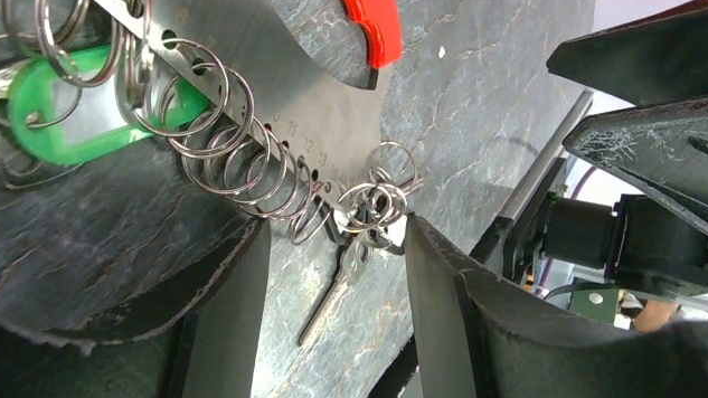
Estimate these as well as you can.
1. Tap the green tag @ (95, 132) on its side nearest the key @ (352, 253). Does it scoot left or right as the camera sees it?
Left.
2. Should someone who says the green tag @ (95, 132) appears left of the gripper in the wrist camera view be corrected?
No.
